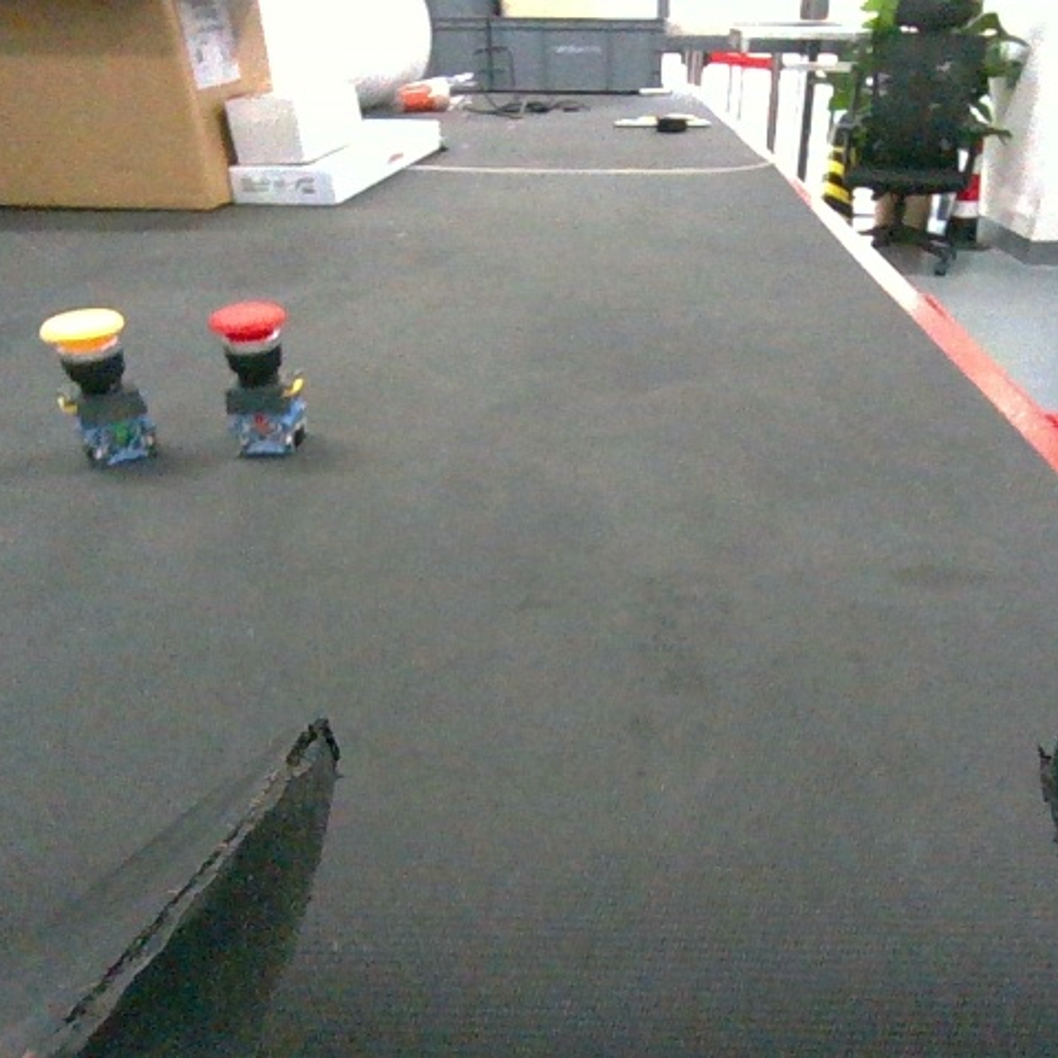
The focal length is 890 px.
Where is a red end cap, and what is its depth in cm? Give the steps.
Pixel: (250, 320)
Opposite edges: (210, 321), (283, 321)
Apparent size = 283 - 210 = 73 px
Actual size ≈ 3.7 cm
Depth = focal length × actual size / apparent size = 890 × 3.7 / 73 = 45.1 cm
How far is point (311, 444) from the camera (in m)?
0.517
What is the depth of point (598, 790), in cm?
29.4
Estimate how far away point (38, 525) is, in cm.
43.4
